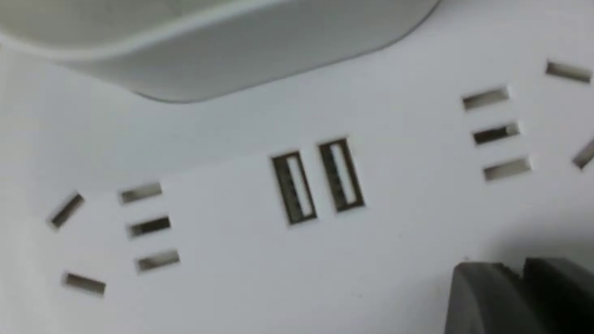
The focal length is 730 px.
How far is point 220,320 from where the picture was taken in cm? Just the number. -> 13.0
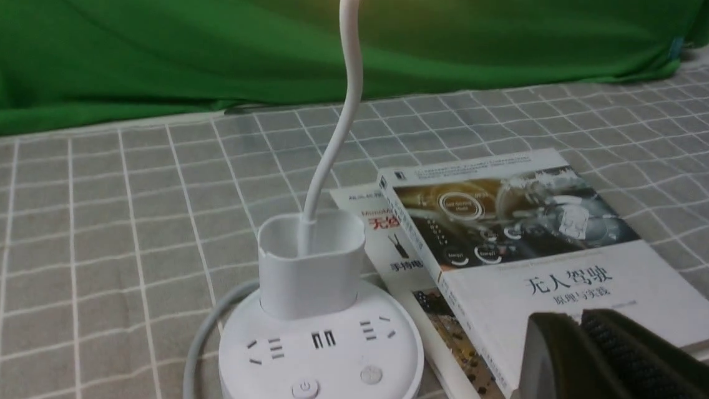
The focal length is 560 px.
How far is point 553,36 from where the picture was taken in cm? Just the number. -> 73.3
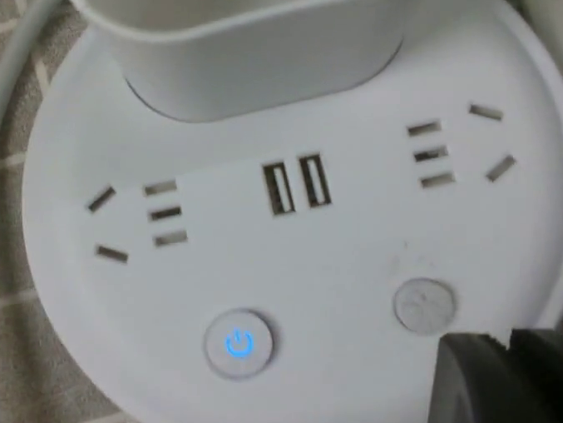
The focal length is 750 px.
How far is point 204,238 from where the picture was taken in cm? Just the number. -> 17.2
